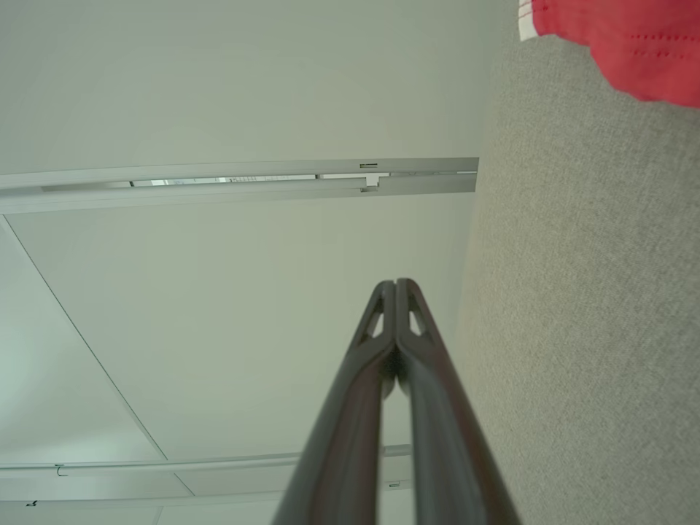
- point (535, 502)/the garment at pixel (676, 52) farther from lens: point (535, 502)
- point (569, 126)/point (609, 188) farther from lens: point (569, 126)
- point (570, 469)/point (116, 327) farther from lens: point (116, 327)
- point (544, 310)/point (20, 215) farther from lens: point (20, 215)
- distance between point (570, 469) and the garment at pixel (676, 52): 0.233 m
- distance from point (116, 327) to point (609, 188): 1.082 m
